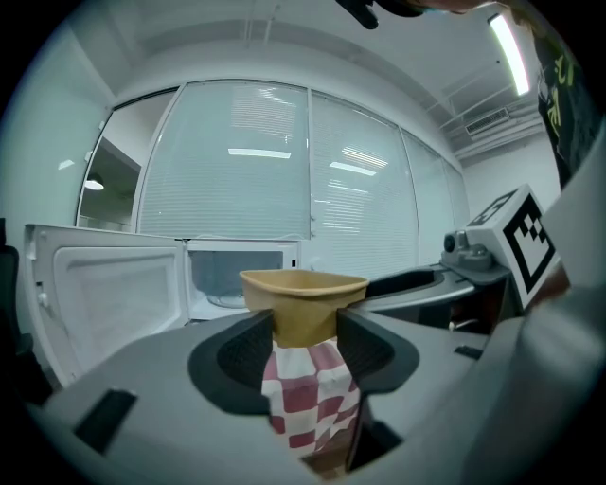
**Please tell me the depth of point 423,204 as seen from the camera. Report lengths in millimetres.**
1229 mm

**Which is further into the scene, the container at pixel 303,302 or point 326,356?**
point 326,356

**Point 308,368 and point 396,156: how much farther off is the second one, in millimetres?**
922 mm

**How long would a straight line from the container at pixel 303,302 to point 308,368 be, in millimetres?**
232 mm

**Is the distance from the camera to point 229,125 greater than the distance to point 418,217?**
no

